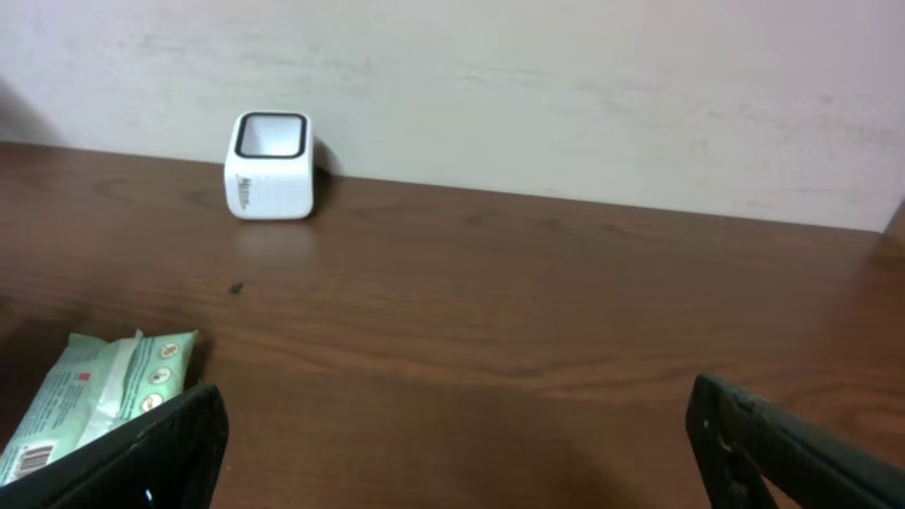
Across and up/down, how far is the barcode from where the TCP is pointing (m)? A rough figure will do. Format: JSON Count right and down as positive.
Answer:
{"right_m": -0.21, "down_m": 0.12}
What is the depth value of the pale green packet (m)? A rough figure will do. Format: JSON
Answer:
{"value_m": 0.27}
If you want to line up with the pale green packet, is it a left or a right move? Format: JSON
Answer:
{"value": "left"}
